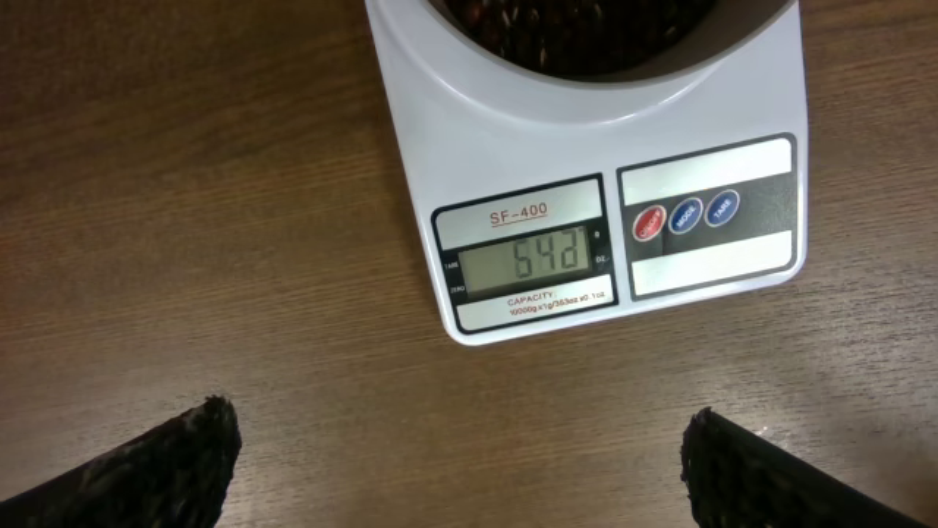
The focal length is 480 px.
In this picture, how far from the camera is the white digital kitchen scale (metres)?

About 0.187 m

